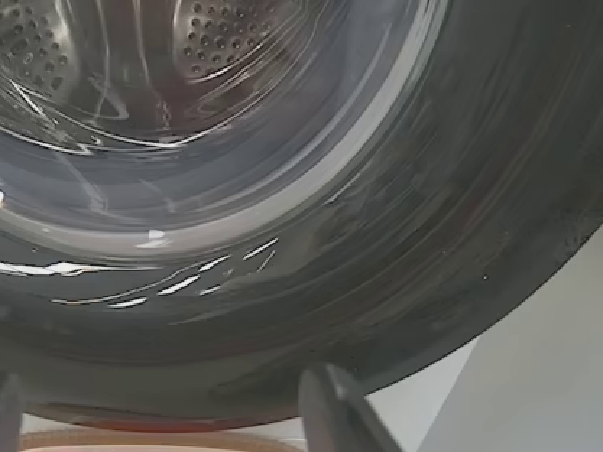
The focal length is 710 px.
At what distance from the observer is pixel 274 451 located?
52.3 cm

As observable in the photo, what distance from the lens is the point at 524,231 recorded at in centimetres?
34.8

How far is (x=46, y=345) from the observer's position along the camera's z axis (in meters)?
0.386

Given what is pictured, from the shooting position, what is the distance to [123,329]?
0.394 metres

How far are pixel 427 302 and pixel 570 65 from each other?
0.126 m

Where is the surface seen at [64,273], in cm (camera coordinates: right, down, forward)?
(-13.6, 2.8, 38.5)

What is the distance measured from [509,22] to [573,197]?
82mm

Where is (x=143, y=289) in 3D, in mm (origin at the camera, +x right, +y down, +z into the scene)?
(-90, 37, 395)

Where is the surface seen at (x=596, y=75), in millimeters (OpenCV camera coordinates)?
(117, -60, 315)

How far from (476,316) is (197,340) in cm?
15.3

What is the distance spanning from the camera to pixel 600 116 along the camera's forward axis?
12.60 inches

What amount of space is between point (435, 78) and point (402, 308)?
0.115m

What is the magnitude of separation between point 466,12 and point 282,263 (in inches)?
6.13

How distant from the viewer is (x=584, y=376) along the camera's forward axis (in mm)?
966

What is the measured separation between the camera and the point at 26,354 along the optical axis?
38.1cm

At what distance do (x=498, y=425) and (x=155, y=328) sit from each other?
562 mm

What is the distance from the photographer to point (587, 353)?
101.7 centimetres

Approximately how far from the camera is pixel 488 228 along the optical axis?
13.89 inches
